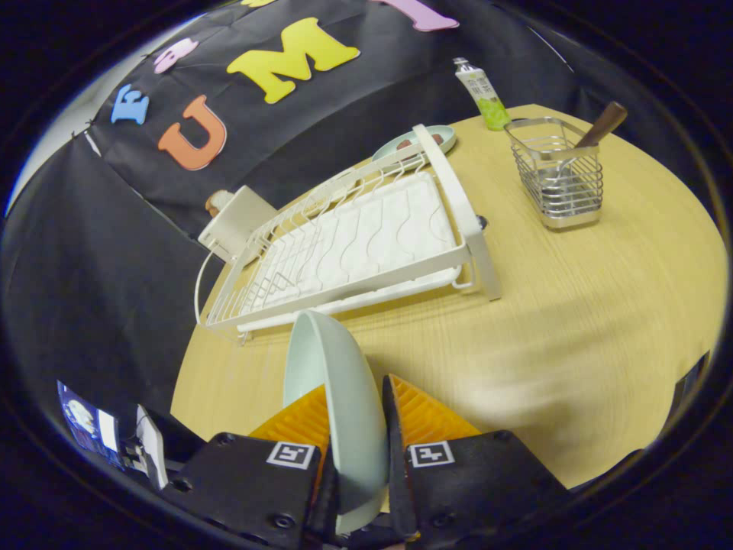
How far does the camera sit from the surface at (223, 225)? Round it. 51 cm
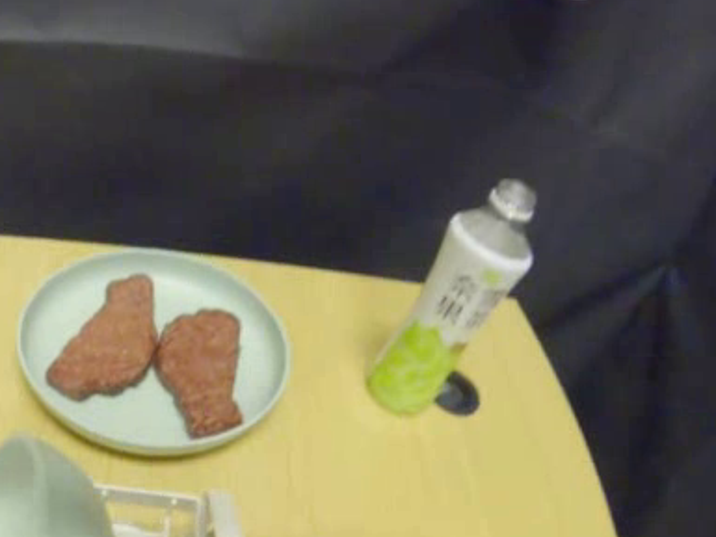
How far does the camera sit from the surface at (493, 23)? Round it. 60 cm
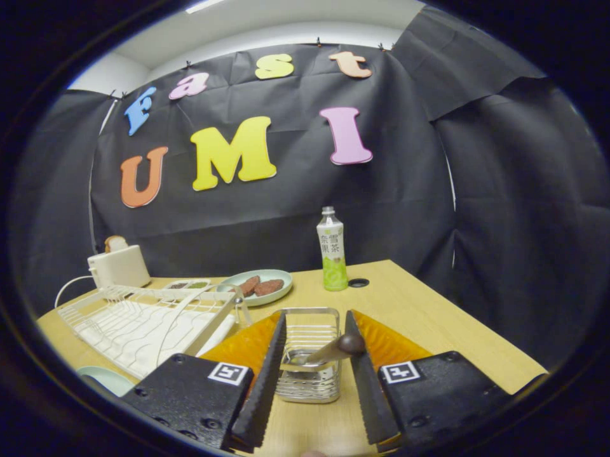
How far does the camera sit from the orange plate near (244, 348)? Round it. 9 cm
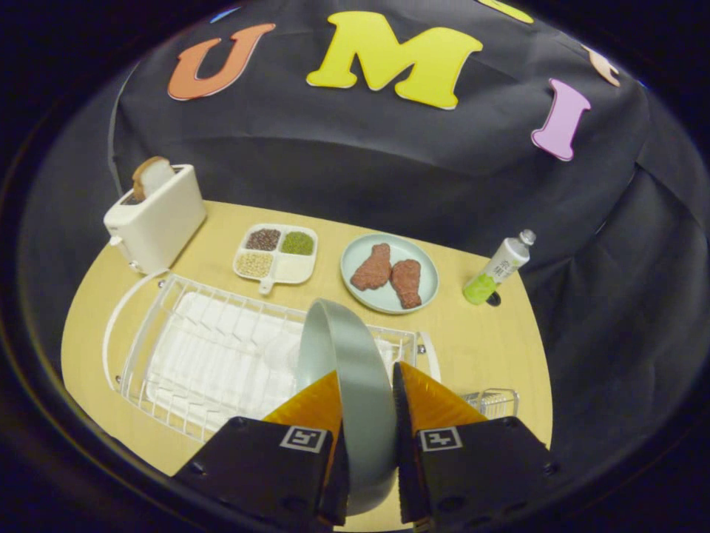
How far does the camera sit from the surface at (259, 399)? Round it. 27 cm
